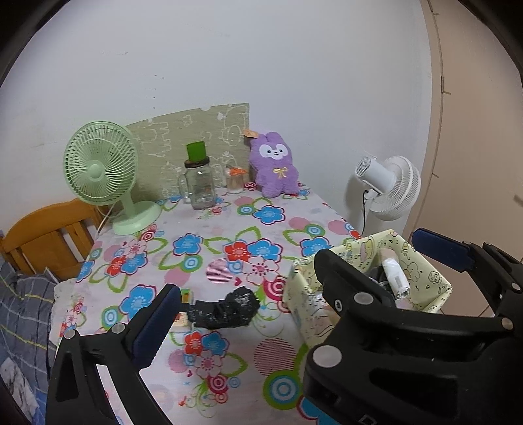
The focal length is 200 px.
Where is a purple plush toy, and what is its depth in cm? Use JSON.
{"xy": [271, 157], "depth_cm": 58.0}
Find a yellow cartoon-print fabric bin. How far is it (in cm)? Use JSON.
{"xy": [314, 317], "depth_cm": 19.1}
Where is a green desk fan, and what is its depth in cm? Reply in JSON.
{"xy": [100, 155], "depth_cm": 31.1}
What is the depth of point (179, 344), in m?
0.245
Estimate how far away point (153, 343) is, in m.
0.073
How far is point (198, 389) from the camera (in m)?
0.190
